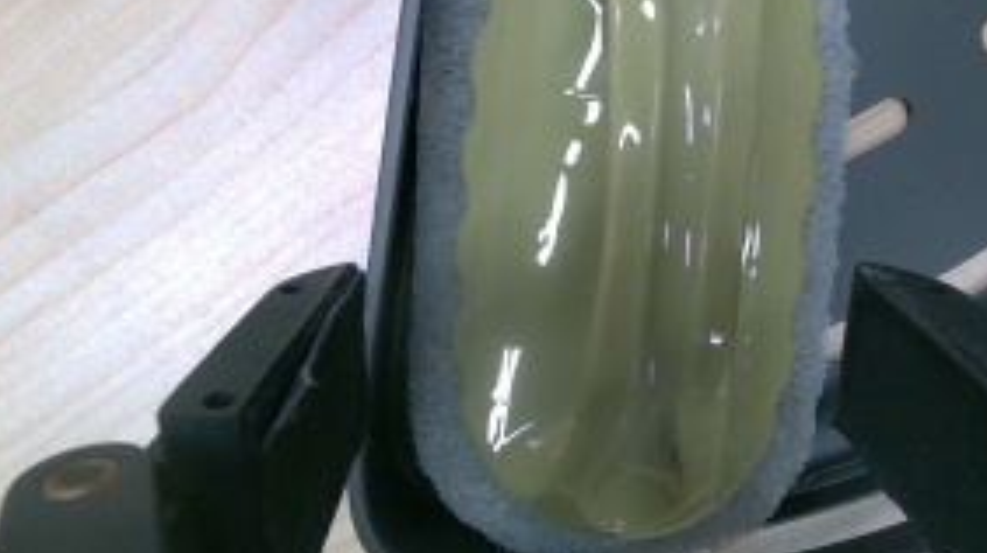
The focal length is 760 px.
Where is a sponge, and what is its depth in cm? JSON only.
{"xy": [558, 533], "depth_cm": 14.3}
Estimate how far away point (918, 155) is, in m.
0.166
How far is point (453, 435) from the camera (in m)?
0.143
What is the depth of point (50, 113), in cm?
16.0
